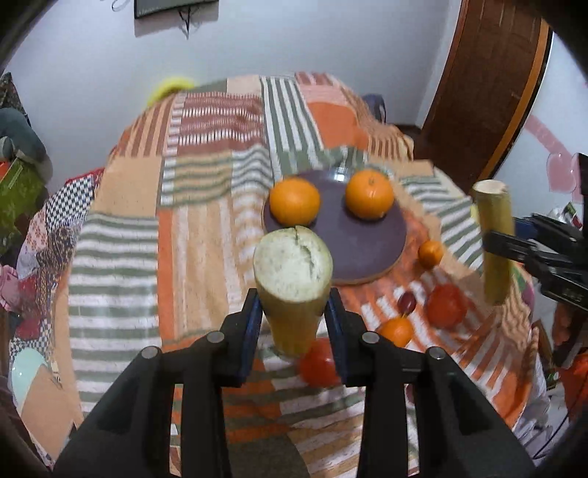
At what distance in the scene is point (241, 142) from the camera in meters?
0.365

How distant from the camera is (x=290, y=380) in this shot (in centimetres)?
17.6

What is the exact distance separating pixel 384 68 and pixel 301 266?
6.036 ft

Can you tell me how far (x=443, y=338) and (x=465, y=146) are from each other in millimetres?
2080

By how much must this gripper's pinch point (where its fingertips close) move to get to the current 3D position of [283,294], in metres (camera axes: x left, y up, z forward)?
(0.005, 0.012, -0.042)

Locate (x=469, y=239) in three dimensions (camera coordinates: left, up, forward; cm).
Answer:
(-29.2, -0.5, 29.7)

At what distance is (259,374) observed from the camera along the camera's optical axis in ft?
0.574

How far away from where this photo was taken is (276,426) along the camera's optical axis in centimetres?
14.0

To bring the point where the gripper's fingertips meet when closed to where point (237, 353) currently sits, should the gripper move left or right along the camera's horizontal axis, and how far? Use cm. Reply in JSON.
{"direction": "left", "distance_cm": 2.1}

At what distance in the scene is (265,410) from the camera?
0.147m

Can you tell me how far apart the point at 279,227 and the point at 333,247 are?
0.233 feet

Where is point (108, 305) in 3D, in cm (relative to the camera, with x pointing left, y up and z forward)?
(20.5, -7.5, 17.7)

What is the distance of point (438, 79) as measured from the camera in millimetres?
1376

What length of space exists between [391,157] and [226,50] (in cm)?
101.3

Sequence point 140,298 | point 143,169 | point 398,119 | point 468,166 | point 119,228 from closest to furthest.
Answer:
point 140,298 < point 119,228 < point 143,169 < point 468,166 < point 398,119

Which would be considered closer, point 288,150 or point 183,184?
point 183,184

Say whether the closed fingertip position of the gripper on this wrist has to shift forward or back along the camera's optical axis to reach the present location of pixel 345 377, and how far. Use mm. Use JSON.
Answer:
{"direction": "back", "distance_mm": 64}

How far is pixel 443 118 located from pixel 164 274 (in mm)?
2340

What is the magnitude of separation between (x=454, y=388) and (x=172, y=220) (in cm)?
33.4

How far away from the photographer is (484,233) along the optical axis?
132mm

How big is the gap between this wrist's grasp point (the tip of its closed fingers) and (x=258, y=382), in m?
0.102

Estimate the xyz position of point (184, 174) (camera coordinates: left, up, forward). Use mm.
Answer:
(175, 99, 319)

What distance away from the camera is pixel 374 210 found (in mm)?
277

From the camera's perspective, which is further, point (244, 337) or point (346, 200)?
point (346, 200)

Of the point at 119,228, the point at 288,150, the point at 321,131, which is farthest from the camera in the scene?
the point at 321,131

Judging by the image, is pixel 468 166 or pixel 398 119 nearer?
pixel 468 166

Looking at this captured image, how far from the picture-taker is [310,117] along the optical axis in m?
0.447
